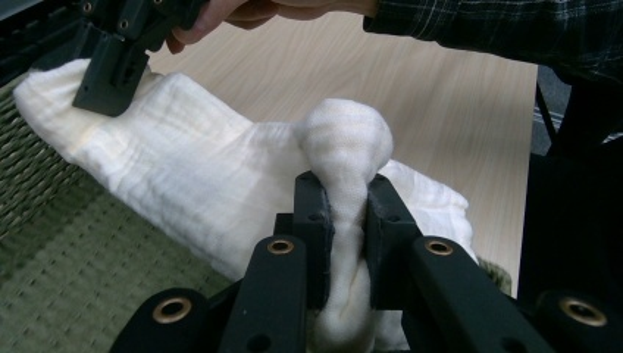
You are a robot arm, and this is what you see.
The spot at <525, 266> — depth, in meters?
0.383
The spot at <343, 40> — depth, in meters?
0.509
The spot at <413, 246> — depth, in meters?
0.073
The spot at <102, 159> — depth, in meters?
0.154
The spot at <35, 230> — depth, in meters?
0.306
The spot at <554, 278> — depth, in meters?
0.370
